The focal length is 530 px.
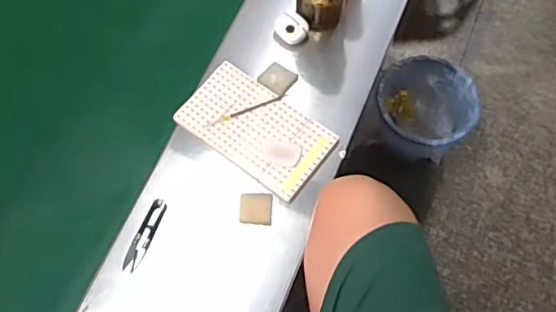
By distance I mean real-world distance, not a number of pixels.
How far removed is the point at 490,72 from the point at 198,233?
50.83 inches

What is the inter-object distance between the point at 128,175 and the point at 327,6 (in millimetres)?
394

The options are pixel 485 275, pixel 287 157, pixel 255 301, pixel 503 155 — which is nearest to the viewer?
pixel 255 301

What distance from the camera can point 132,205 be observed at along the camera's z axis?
2.395 feet

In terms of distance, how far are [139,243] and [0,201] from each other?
0.227m

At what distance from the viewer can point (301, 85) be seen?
2.620 feet

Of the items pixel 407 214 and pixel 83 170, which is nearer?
pixel 407 214

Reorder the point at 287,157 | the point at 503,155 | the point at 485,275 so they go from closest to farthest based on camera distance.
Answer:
1. the point at 287,157
2. the point at 485,275
3. the point at 503,155

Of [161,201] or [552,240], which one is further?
[552,240]

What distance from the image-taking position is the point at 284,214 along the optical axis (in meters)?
0.710

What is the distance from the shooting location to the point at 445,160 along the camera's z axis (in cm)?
155.4

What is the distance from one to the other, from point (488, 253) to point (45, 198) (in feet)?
3.830

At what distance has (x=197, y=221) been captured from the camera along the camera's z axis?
2.350ft

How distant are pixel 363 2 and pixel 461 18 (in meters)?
1.033

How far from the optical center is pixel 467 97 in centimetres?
136.4

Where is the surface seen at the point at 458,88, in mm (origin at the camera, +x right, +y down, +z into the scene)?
(467, -172, 1373)

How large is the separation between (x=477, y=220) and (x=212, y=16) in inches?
39.06

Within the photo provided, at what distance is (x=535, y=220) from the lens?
4.882 ft

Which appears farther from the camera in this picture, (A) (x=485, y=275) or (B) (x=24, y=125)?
(A) (x=485, y=275)

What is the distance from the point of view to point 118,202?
751 millimetres

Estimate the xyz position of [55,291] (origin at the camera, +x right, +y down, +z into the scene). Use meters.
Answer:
(-0.303, 0.185, 0.706)

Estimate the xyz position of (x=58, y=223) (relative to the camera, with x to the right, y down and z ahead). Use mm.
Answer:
(-313, 97, 743)

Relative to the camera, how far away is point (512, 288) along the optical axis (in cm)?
141.3
